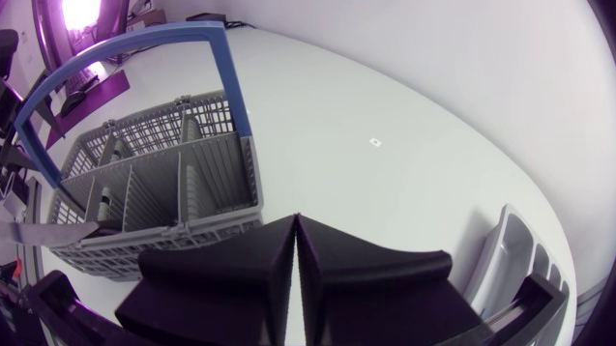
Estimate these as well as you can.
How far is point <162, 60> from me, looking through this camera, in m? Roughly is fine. 0.54
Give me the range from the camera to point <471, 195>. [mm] 293
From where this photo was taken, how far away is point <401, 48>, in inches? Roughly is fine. 18
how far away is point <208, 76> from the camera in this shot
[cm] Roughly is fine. 46
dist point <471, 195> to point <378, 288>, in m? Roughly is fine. 0.36
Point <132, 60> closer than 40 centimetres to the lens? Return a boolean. False
